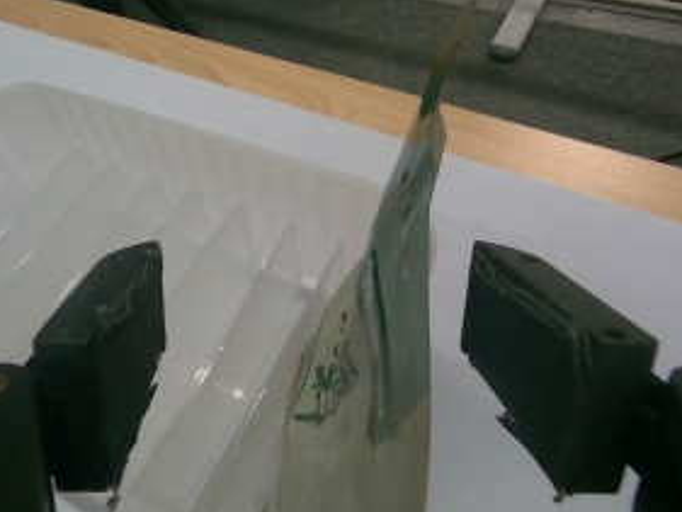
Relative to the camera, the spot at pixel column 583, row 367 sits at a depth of 0.073 metres.
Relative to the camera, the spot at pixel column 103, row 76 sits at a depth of 0.388 metres.
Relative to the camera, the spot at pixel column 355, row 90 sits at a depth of 0.404 metres.
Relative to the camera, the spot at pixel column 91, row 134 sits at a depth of 0.261 metres.
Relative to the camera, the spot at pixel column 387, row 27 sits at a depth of 1.461 metres.
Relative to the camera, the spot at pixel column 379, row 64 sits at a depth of 1.384 metres.
